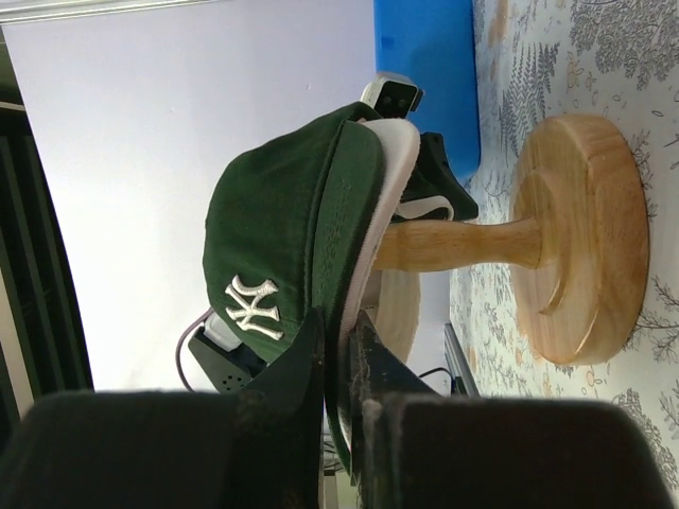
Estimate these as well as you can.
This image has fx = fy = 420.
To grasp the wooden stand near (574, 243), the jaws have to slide right.
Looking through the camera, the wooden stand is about 21 centimetres away.
